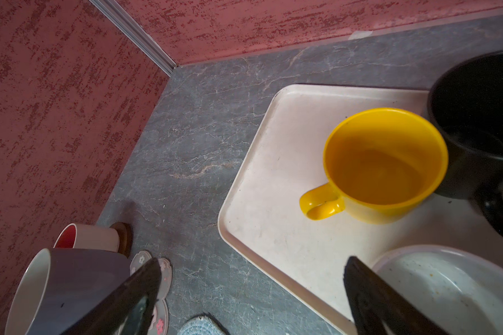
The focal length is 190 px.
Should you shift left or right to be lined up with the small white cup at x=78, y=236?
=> Left
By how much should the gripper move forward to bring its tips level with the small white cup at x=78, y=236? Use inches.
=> 7.6 inches
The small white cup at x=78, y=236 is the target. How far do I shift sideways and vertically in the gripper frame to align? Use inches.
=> Left: 12.2 inches, down: 7.1 inches
